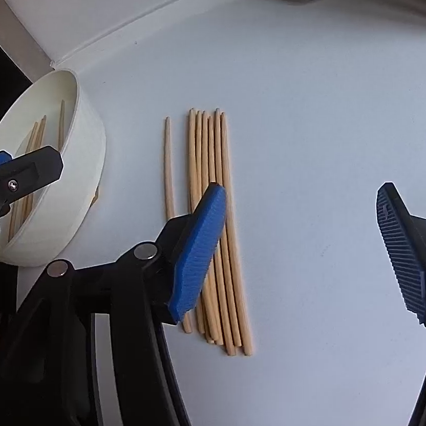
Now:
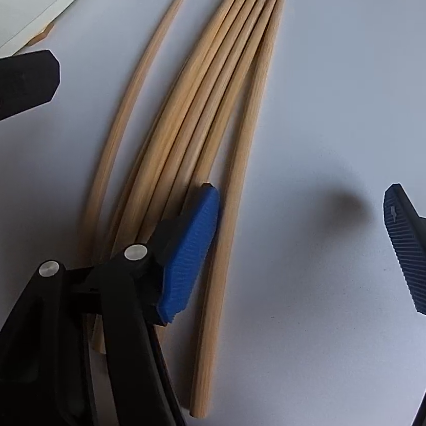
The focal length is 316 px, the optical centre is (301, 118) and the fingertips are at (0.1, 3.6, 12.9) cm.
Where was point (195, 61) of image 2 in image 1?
[194, 192]
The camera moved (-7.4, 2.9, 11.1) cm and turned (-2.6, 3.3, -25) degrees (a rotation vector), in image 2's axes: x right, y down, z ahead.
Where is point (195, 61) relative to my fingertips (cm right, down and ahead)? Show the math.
Match in image 1: (194, 192)
Lens distortion: too large to triangulate
Estimated depth ~ 15.6 cm
Right of the camera ~ -5.5 cm
Down from the camera ~ -2.9 cm
From the fingertips = (right, down, depth) - fingertips = (-5.5, -2.9, 15.6) - (0.1, 3.6, 12.9) = (-5.6, -6.5, 2.7) cm
Between the fingers? no
